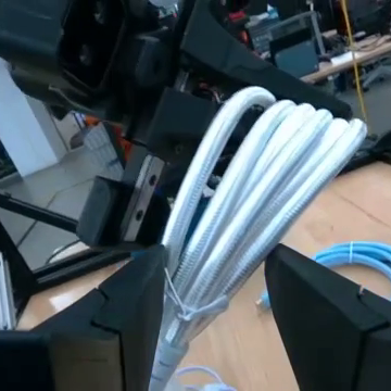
Shift needed to aim at the coil @ x=265, y=173, excluding any forward motion in inches? Count right and up as positive.
[0.6, 1.0]
